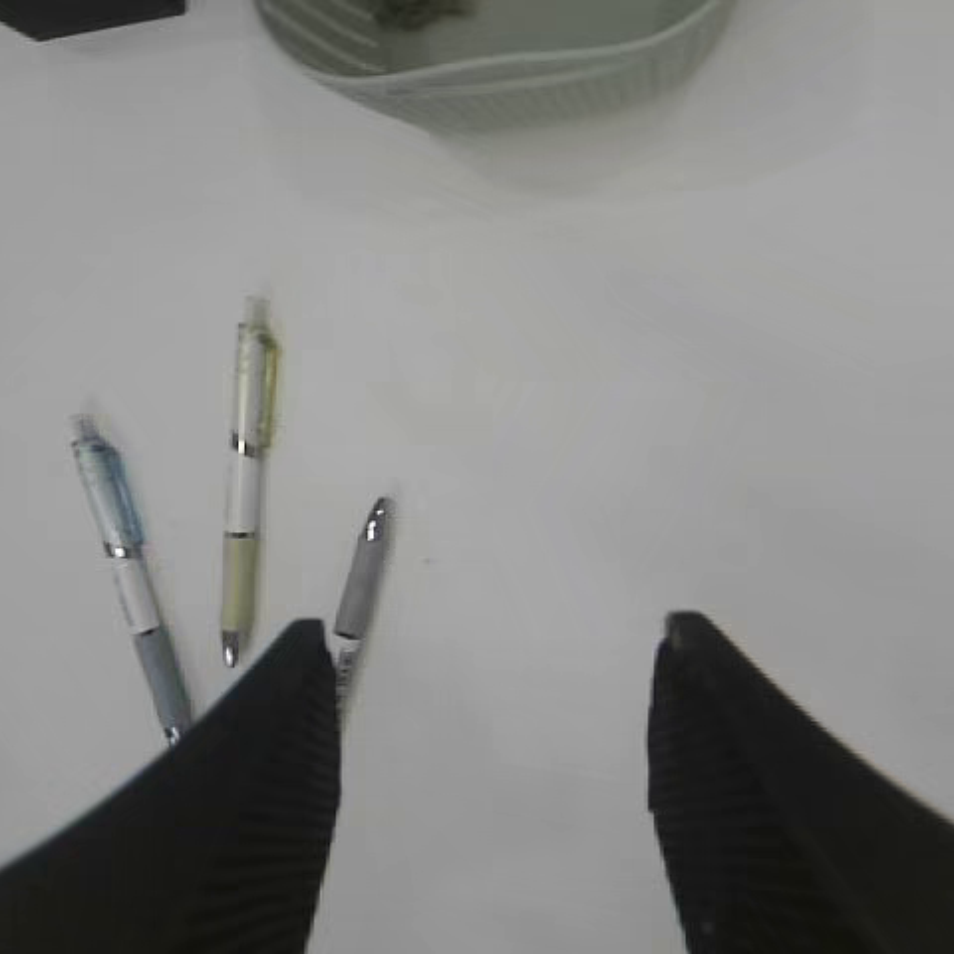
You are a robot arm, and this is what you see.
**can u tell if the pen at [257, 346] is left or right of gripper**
Left

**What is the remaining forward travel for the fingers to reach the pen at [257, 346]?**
Approximately 26.9 cm

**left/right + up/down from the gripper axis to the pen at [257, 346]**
8.6 cm left and 5.3 cm down

